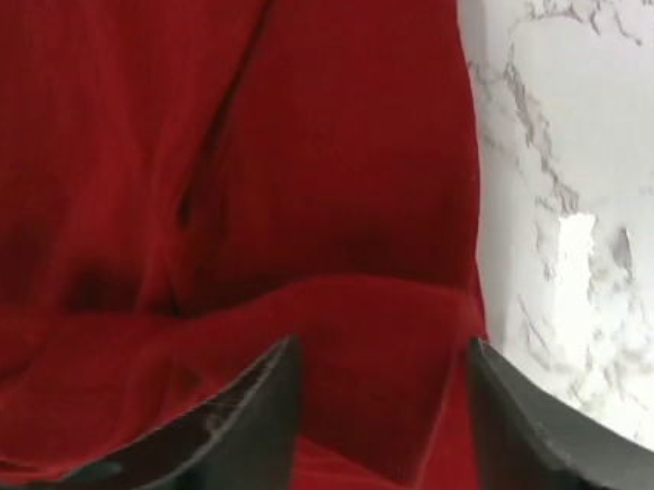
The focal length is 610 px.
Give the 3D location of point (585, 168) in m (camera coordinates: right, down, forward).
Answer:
(0.088, -0.026, 0.198)

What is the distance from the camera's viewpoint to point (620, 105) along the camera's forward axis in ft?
0.627

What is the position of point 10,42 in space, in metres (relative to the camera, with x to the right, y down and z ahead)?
(-0.113, -0.073, 0.231)

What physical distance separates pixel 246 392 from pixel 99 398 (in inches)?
3.54

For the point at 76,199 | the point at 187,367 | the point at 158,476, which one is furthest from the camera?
the point at 76,199

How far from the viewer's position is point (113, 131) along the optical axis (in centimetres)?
21.2

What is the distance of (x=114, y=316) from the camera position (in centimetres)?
20.5

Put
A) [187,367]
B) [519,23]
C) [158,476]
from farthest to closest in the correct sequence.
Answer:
1. [519,23]
2. [187,367]
3. [158,476]

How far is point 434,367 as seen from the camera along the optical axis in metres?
0.164

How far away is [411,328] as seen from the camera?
166 millimetres

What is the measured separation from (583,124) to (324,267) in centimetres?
9.9

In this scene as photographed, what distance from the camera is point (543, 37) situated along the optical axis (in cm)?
19.3

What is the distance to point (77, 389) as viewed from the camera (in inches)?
7.24

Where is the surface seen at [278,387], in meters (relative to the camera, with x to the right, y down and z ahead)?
(-0.009, 0.028, 0.118)

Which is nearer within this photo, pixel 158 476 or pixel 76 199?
pixel 158 476

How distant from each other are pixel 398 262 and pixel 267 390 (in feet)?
0.304

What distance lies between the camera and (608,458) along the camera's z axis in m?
0.073

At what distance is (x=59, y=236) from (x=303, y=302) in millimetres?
120

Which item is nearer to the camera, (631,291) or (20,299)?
(631,291)

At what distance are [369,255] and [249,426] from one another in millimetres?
106

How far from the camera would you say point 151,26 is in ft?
0.645

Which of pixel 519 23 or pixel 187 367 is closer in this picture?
pixel 187 367

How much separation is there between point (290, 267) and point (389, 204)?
39mm
